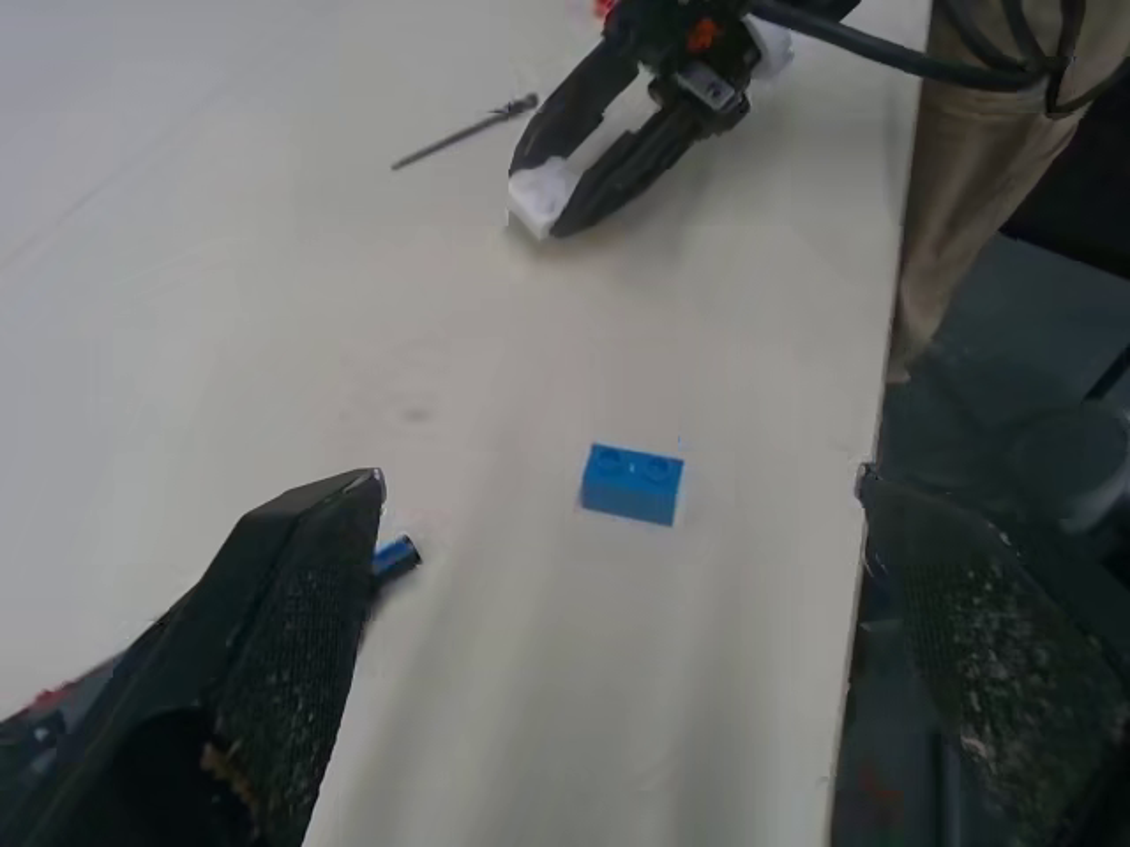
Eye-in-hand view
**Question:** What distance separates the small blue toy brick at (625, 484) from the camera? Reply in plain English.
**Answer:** The distance between the lens and the small blue toy brick at (625, 484) is 23.0 cm.

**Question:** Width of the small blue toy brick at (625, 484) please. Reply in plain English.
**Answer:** Measured across, the small blue toy brick at (625, 484) comes to 3.1 cm.

